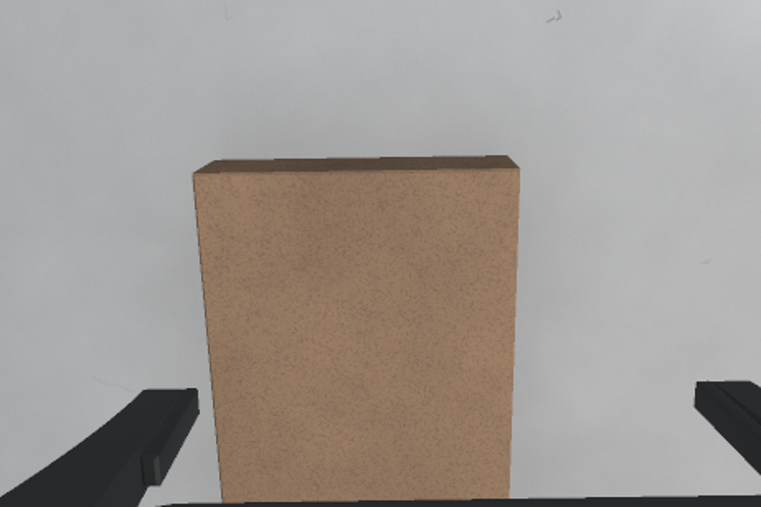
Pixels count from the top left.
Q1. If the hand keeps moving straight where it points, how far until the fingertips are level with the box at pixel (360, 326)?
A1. 10.8 centimeters

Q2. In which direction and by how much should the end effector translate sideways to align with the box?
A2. left: 1.6 centimeters

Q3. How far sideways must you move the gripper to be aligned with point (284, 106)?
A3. left: 4.1 centimeters

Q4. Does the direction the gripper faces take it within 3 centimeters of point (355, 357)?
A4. no

